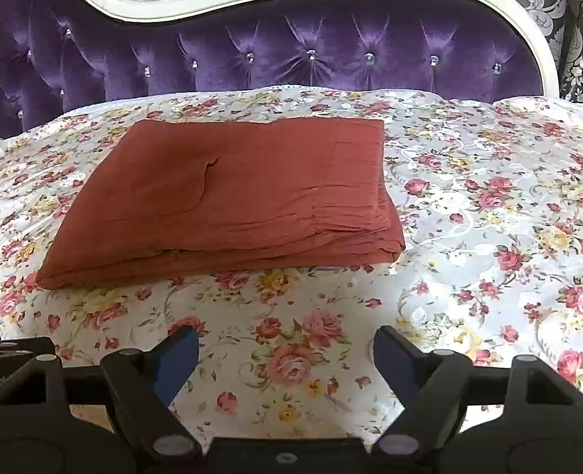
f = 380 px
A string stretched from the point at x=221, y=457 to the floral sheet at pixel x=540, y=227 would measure 32.6cm.
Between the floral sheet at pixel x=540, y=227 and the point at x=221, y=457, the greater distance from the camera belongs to the floral sheet at pixel x=540, y=227.
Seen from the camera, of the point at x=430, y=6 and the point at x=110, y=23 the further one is the point at x=110, y=23.
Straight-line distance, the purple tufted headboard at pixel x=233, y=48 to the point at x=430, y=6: 31.8cm.
